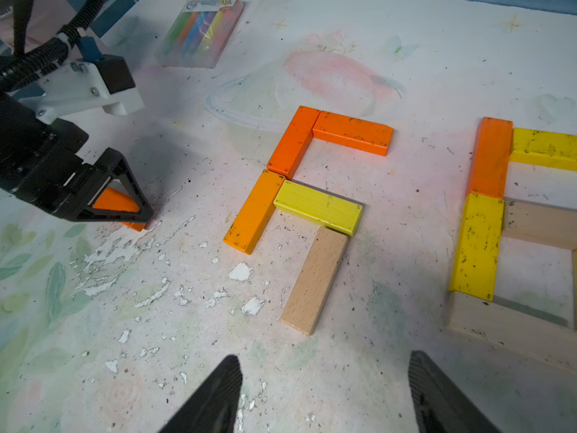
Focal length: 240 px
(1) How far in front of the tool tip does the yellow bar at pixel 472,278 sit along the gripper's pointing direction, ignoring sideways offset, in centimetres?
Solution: 10 cm.
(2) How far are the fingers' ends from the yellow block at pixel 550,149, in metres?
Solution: 0.29 m.
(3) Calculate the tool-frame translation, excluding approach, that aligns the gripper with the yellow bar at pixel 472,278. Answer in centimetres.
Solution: 13 cm to the right, then 4 cm down.
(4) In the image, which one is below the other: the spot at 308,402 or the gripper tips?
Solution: The spot at 308,402.
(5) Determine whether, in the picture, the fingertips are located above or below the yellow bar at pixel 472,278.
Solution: Below.
